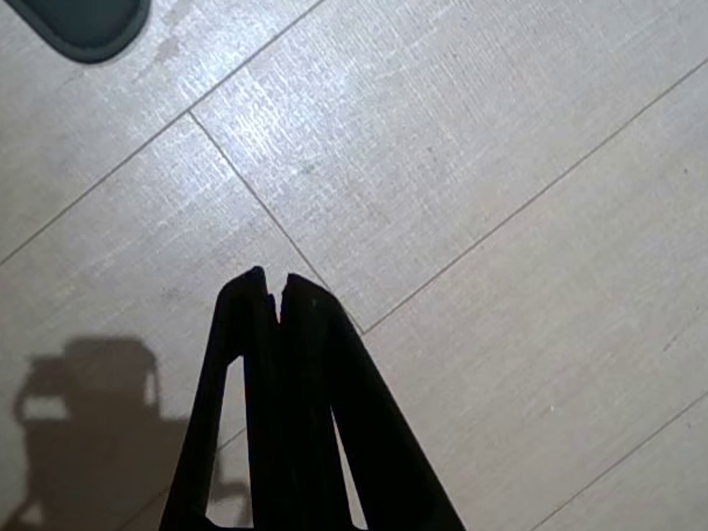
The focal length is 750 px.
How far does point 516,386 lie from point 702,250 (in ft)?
0.54

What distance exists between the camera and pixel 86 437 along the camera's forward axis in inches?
19.78

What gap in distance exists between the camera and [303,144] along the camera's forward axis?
0.53 metres

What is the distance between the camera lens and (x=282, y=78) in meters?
0.52

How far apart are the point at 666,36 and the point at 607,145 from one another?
83 mm

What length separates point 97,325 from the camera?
0.50m

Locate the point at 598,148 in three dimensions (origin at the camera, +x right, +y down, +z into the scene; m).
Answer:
(0.167, -0.080, 0.572)

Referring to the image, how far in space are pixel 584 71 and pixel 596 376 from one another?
215 mm

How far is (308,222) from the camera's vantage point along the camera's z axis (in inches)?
20.84

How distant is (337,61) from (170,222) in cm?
15.6

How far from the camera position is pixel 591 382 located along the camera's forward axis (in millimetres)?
582

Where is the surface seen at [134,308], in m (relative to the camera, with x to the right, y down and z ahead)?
(-0.151, 0.029, 0.505)

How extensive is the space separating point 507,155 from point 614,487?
10.15 inches

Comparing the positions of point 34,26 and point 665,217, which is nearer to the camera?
point 34,26

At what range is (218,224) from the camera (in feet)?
1.69

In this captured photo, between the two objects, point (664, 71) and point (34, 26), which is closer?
point (34, 26)

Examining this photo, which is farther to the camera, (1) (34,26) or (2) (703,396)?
(2) (703,396)

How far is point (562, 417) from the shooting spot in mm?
578

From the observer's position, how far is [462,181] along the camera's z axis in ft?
1.81

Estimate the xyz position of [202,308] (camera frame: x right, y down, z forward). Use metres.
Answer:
(-0.106, 0.030, 0.517)

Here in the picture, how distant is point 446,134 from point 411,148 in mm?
26
